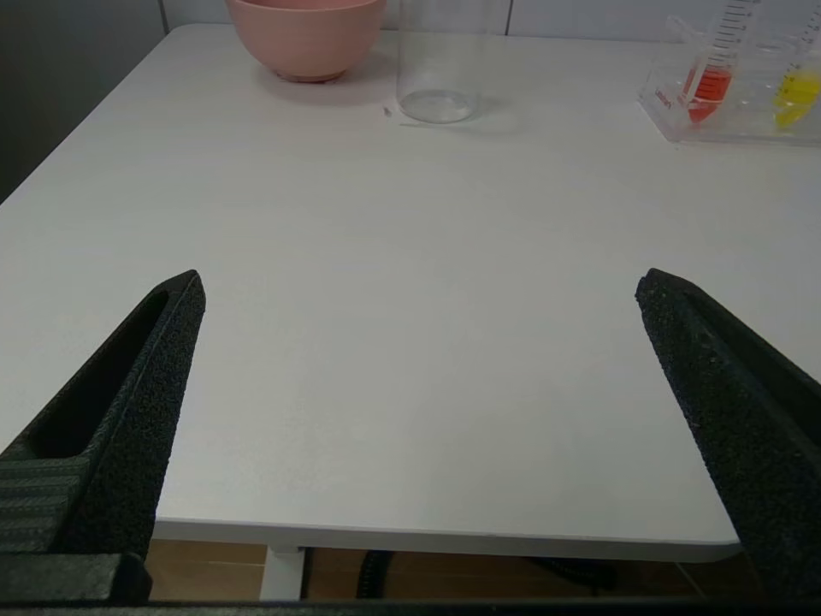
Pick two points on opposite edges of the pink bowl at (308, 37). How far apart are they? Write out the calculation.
Actual size: about 11.8 cm
Edge pixels: (242, 41), (375, 41)
Apparent size = 375 - 242 = 133 px
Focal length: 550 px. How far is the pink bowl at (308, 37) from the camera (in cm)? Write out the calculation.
Depth = focal length * actual size / apparent size = 550 * 11.8 / 133 = 48.8 cm
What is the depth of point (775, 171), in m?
0.418
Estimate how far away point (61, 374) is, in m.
0.268
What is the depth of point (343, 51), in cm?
48.6
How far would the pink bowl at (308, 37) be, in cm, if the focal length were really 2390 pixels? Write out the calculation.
Depth = focal length * actual size / apparent size = 2390 * 11.8 / 133 = 212.0 cm
